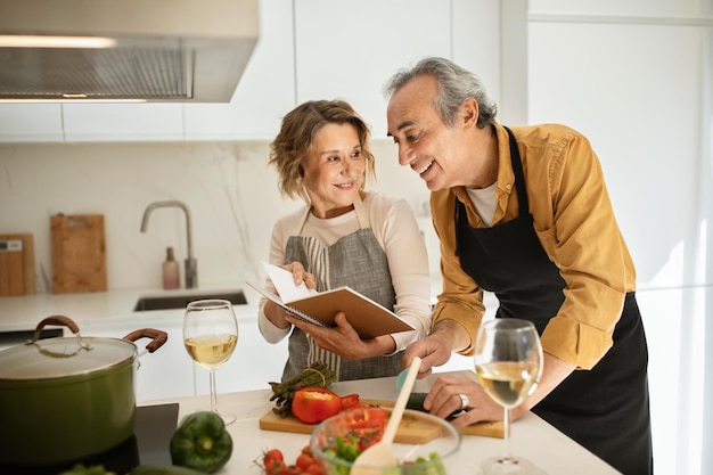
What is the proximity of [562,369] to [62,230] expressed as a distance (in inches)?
106

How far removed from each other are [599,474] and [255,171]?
8.83 ft

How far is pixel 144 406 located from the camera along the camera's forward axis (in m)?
1.52

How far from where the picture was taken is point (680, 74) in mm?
3100

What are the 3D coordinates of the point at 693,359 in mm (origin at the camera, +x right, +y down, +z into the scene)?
(1579, 572, 3170)

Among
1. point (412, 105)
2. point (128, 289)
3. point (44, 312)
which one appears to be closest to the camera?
point (412, 105)

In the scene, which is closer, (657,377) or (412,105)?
(412,105)

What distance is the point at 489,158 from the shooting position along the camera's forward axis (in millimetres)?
1829

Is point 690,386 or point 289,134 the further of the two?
point 690,386

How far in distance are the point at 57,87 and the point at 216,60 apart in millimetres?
454

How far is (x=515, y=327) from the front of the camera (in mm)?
1052

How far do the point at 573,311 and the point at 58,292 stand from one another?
2716mm

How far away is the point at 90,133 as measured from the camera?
2971mm

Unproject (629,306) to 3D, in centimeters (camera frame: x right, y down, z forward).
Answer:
(77, 20, 192)

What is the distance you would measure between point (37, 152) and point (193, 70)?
8.18 feet

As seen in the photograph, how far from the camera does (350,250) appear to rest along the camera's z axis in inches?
76.8

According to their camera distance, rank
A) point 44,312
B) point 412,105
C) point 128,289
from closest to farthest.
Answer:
point 412,105 < point 44,312 < point 128,289

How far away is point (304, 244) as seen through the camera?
2.02 metres

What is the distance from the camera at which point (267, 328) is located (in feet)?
6.45

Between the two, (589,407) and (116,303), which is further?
(116,303)

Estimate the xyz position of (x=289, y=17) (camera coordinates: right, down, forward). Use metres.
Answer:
(-0.30, -1.00, 3.07)

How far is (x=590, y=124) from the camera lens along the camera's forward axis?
303 centimetres

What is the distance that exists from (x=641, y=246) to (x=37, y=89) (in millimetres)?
2637
